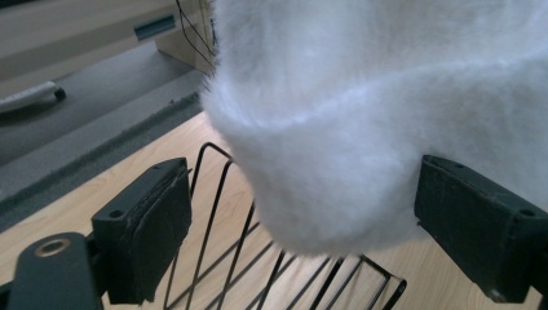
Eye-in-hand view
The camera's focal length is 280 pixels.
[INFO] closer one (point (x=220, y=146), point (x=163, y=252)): point (x=163, y=252)
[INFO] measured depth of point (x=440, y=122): 10.7 centimetres
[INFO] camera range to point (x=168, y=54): 187.9 centimetres
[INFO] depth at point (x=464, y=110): 10.4 centimetres
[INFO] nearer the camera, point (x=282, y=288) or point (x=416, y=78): point (x=416, y=78)
